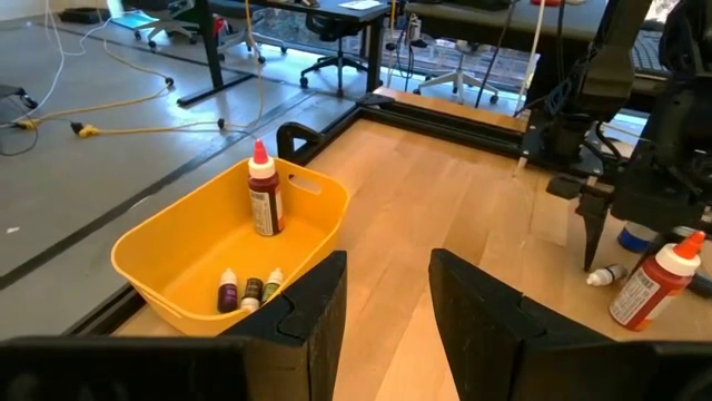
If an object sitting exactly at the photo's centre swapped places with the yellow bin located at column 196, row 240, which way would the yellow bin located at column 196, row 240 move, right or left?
right
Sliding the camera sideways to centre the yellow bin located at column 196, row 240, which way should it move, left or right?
left
